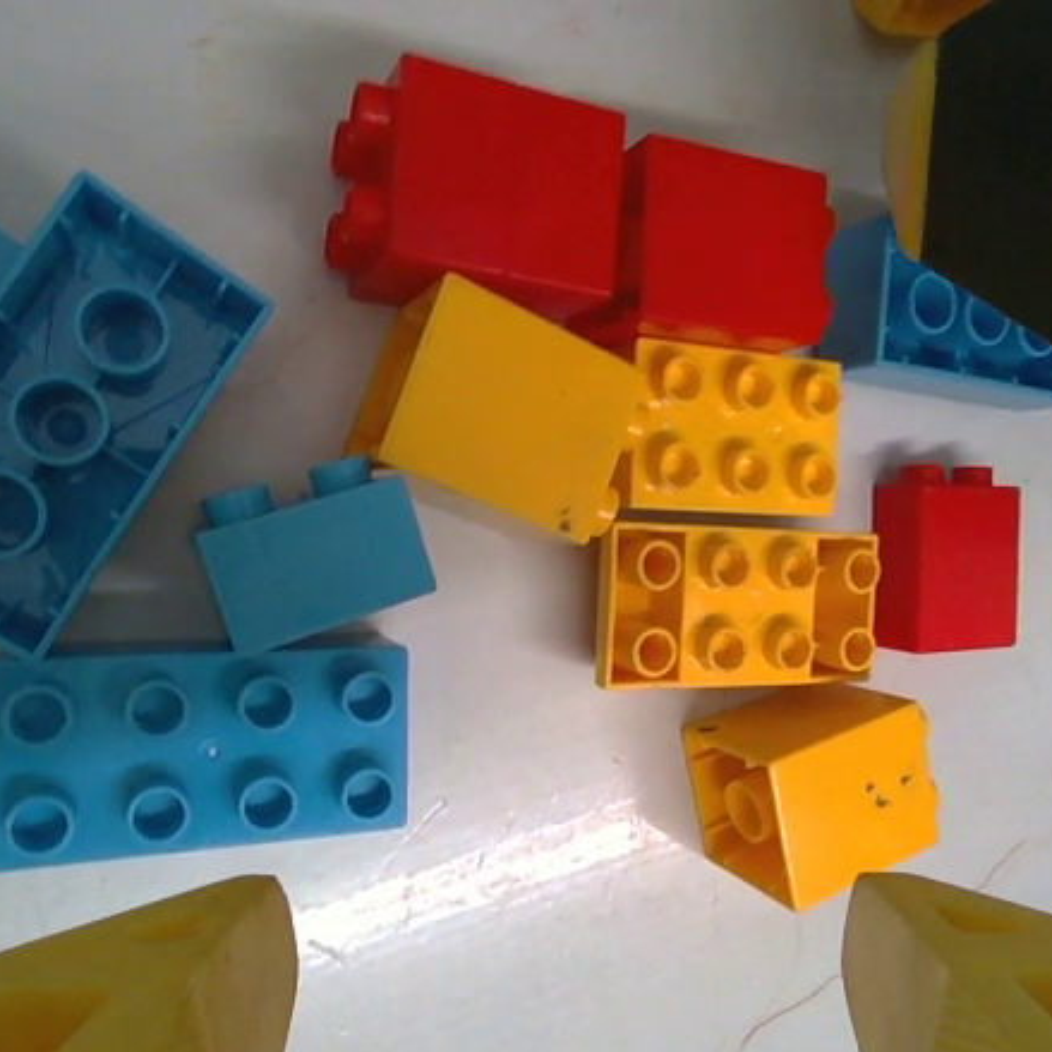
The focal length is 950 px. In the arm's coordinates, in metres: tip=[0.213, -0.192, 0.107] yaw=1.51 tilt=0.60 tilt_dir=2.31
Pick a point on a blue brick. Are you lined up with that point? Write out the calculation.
Blue brick: at (5, 490)
Spot straight below the gripper: (385, 775)
Gap right in the picture ≈ -0.054 m
Gap up in the picture ≈ 0.048 m
Picture right, in the arm's axes = (cos(yaw), sin(yaw)) = (cos(1.51), sin(1.51)) = (0.061, 0.998)
Picture up, in the arm's axes = (-sin(yaw), cos(yaw)) = (-0.998, 0.061)
Move = gap right × picture right + gap up × picture up = -0.054 × (0.061, 0.998) + 0.048 × (-0.998, 0.061) = (-0.051, -0.051) m
Target = tip + move = (0.213, -0.192) + (-0.051, -0.051) = (0.162, -0.243) m
Length of the move = √((-0.051)² + (-0.051)²) = 0.072 m
Lined up (within 0.02 m)? 0.072 ≥ 0.02, so no
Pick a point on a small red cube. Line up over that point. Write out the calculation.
Small red cube: at (947, 597)
Spot straight below the gripper: (385, 775)
Gap right in the picture ≈ 0.131 m
Gap up in the picture ≈ 0.025 m
Picture right, in the arm's axes = (cos(yaw), sin(yaw)) = (cos(1.51), sin(1.51)) = (0.061, 0.998)
Picture up, in the arm's axes = (-sin(yaw), cos(yaw)) = (-0.998, 0.061)
Move = gap right × picture right + gap up × picture up = 0.131 × (0.061, 0.998) + 0.025 × (-0.998, 0.061) = (-0.017, 0.132) m
Target = tip + move = (0.213, -0.192) + (-0.017, 0.132) = (0.196, -0.060) m
Length of the move = √((-0.017)² + 0.132²) = 0.133 m
Lined up before moving (within 0.02 m)? 0.133 ≥ 0.02, so no
